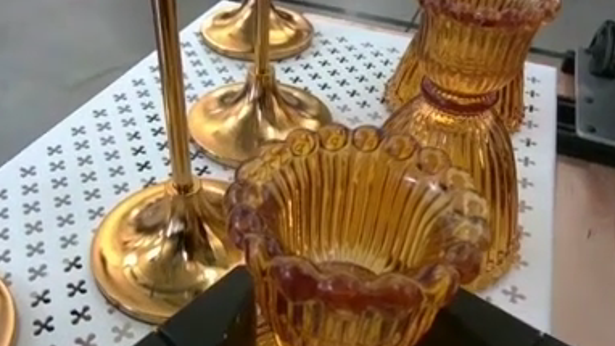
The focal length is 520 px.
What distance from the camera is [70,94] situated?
1900 millimetres

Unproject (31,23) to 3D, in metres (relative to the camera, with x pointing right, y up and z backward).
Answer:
(-1.218, 0.658, -2.260)

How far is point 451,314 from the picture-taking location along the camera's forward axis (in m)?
0.083

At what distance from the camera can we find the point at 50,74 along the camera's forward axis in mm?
1980

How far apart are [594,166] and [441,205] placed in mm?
419

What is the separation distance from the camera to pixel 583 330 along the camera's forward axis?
1.070ft

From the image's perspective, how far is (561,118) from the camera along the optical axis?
1.556ft

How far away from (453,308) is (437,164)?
0.026m

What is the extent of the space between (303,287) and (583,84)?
50.4 cm

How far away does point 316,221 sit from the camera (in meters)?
0.103

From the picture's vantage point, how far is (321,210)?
0.102 meters

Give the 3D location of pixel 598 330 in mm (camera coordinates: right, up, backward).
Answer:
(181, -99, -327)

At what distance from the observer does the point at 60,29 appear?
2239mm

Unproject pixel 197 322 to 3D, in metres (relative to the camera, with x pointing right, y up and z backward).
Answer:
(-0.017, -0.023, -0.077)

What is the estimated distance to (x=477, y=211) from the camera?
8.8cm
